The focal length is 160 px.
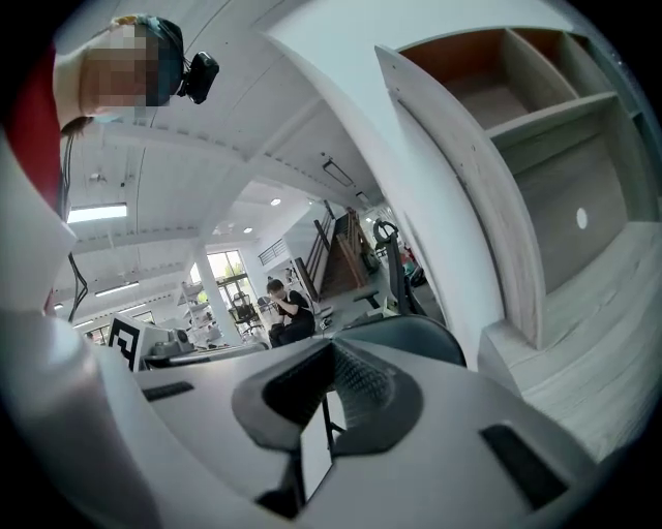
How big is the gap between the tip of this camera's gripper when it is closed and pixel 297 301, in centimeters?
195.4

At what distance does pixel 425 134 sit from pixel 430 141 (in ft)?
0.060

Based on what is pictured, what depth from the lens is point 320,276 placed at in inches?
172.23

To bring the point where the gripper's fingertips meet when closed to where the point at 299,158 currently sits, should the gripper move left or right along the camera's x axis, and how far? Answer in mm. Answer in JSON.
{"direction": "left", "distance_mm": 535}

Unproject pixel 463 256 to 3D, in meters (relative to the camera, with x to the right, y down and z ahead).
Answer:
(0.270, -0.014, 0.268)

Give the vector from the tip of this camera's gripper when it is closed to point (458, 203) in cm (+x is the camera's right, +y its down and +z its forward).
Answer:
(25.6, -17.3, 14.3)

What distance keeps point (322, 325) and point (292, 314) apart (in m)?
0.400

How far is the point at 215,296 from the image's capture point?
2.685 metres

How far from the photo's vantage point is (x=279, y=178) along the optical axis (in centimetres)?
220.6

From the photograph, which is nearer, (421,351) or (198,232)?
(421,351)

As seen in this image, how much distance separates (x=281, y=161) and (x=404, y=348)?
2.728m

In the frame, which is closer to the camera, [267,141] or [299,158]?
[267,141]

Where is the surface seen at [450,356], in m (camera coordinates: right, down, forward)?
(0.261, 0.208, 0.269)

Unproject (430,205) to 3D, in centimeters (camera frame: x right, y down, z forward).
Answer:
(20.0, -12.0, 27.9)

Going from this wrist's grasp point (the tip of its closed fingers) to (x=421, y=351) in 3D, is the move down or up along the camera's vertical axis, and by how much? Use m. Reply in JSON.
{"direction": "down", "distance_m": 0.157}

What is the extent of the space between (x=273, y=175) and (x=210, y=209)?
4.237 feet

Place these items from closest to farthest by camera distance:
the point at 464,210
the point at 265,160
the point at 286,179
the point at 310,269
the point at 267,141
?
the point at 464,210
the point at 267,141
the point at 265,160
the point at 286,179
the point at 310,269

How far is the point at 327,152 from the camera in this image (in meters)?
2.349

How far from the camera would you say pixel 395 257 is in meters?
0.816

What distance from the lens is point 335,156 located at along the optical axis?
253.0 cm

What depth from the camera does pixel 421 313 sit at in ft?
3.031

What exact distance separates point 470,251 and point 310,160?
9.335ft

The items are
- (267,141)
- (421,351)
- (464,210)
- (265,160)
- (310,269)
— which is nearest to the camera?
(464,210)

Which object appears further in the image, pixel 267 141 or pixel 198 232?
pixel 198 232

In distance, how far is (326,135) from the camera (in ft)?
6.460

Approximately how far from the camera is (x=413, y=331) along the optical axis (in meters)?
0.345

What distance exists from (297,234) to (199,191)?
276.1cm
